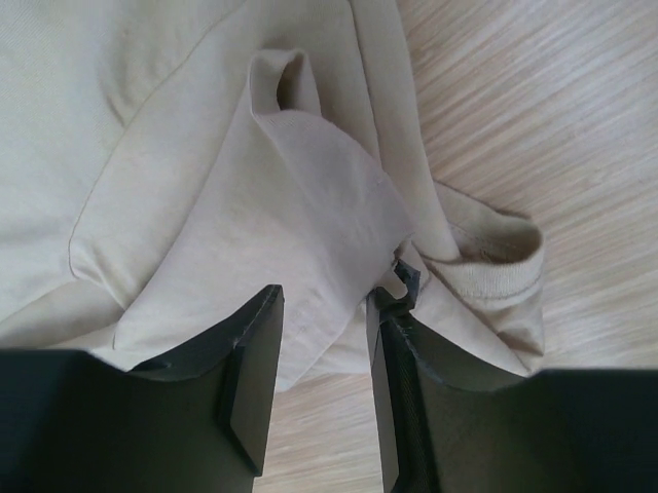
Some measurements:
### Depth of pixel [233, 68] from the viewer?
15.0 cm

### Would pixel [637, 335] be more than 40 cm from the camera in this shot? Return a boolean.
false

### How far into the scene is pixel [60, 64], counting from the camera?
16.6 cm

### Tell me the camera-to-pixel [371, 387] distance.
24.2 cm

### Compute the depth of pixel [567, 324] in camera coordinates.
18.6 cm

